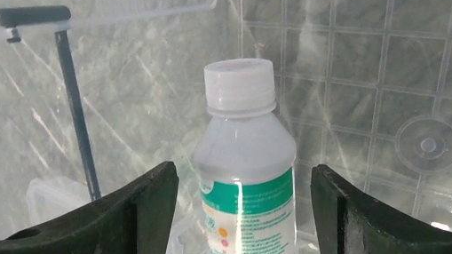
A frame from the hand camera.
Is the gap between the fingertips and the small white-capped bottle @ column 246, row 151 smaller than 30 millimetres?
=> Yes
